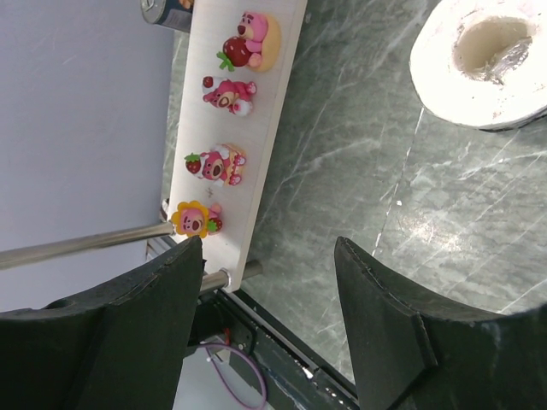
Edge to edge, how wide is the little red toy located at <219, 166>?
4.8 centimeters.
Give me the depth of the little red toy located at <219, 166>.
42.0 centimeters.
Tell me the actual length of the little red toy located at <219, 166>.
7.4 centimeters.
